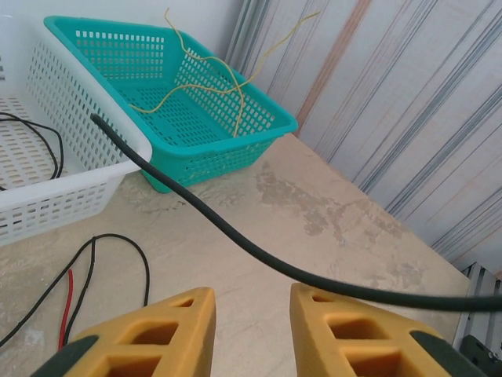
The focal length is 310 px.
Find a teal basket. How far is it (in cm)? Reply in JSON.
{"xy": [138, 62], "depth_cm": 58.6}
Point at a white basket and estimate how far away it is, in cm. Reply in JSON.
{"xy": [48, 89], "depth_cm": 41.8}
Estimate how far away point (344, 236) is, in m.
0.499
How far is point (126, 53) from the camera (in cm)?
56.2
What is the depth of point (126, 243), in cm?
34.7
